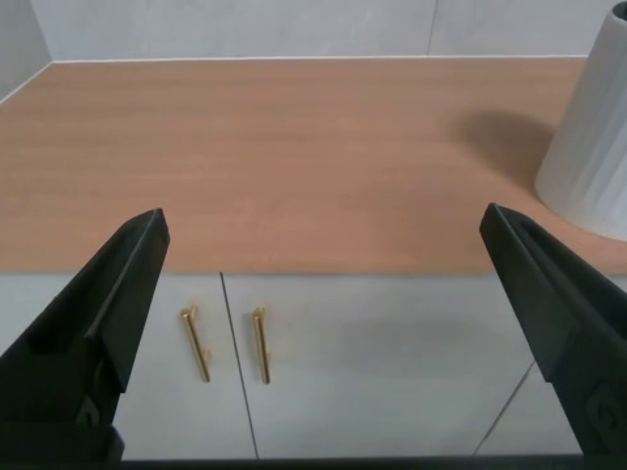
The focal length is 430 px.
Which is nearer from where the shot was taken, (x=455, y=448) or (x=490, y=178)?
(x=490, y=178)

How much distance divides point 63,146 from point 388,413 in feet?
2.154

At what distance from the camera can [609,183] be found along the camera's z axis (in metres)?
0.439

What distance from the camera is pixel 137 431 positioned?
2.459 feet

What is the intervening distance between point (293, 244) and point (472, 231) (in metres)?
0.195

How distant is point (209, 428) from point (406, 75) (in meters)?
0.758

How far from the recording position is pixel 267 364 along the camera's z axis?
547mm

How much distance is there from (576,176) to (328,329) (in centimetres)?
32.2

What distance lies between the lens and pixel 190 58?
89.4cm

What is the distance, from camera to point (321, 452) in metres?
0.825

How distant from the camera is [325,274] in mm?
455

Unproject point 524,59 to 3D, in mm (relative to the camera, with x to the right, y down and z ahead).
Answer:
(440, -368, 912)

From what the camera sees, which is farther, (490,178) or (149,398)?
(149,398)

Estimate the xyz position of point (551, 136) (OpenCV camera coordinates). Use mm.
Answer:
(350, -145, 643)

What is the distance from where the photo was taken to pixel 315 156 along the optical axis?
590mm

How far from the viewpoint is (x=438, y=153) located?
0.602 meters

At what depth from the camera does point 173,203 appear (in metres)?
0.501

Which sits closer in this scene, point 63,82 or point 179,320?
point 179,320

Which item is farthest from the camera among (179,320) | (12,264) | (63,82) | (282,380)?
(63,82)

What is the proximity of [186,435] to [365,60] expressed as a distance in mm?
822

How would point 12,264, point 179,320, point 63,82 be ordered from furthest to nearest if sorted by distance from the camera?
point 63,82 > point 179,320 > point 12,264

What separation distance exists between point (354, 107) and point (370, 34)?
0.257m

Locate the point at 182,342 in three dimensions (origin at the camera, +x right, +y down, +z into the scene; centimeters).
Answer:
(-17.2, 14.0, 54.6)
